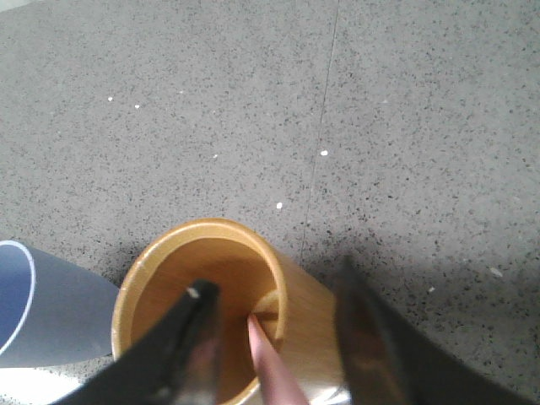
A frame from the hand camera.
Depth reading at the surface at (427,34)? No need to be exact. 34 cm
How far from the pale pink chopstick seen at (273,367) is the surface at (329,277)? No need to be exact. 18 cm
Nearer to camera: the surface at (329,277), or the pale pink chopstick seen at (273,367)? the pale pink chopstick seen at (273,367)
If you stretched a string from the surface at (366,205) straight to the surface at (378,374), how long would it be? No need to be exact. 23 cm
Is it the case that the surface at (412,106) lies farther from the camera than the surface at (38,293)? yes
